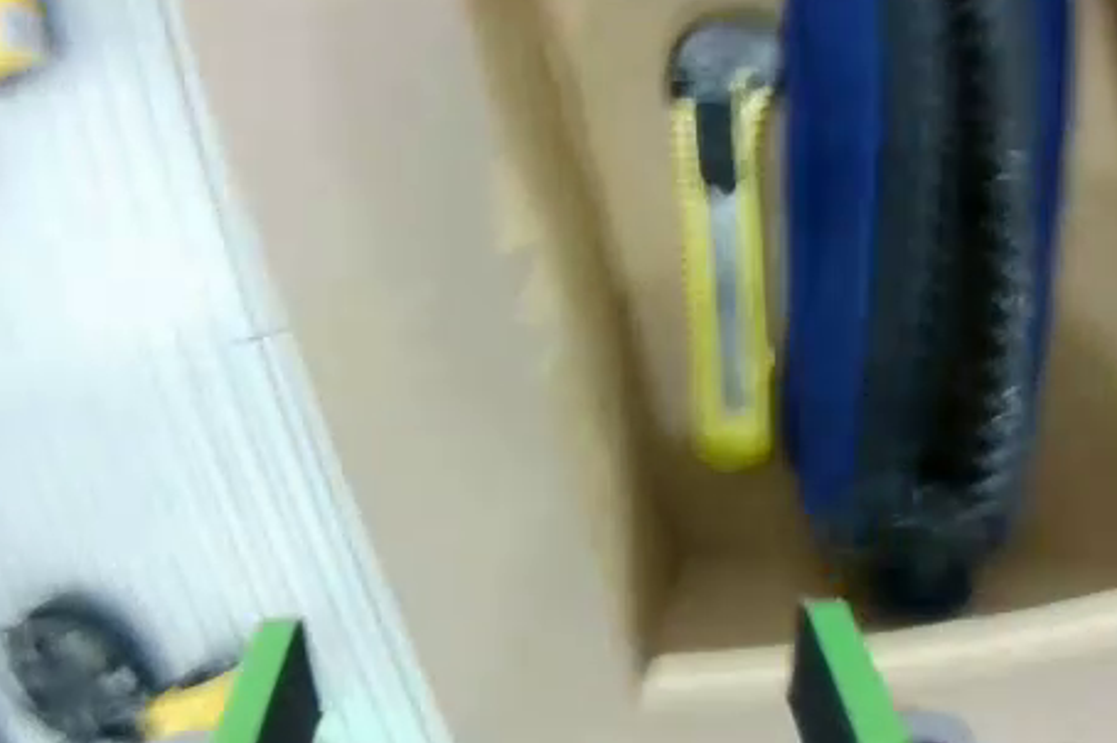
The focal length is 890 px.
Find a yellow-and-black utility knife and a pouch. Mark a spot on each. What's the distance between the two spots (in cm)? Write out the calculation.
Yellow-and-black utility knife: pixel (724, 294), depth ≈ 29.2 cm
Pouch: pixel (933, 185), depth ≈ 17.6 cm
Gap across the image ≈ 2.7 cm
Depth gap = 29.2 - 17.6 = 11.6 cm
Distance = √(gap across the image² + depth gap²) = √(2.7² + 11.6²) = 11.9 cm
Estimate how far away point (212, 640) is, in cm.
58.5
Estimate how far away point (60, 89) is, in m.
0.50
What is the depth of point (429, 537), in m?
0.35
